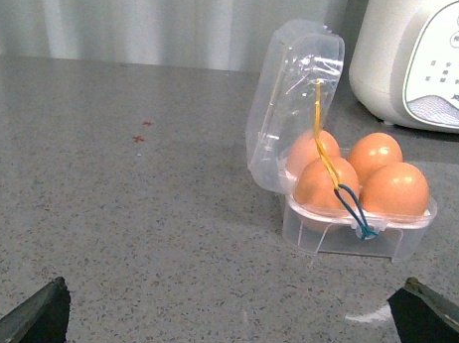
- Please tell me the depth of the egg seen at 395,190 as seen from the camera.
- 24.8 centimetres
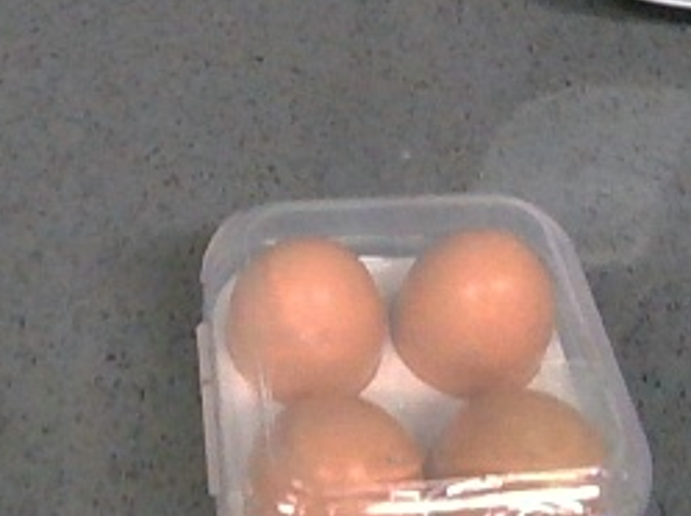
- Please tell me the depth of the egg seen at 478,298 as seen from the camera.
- 29.4 centimetres
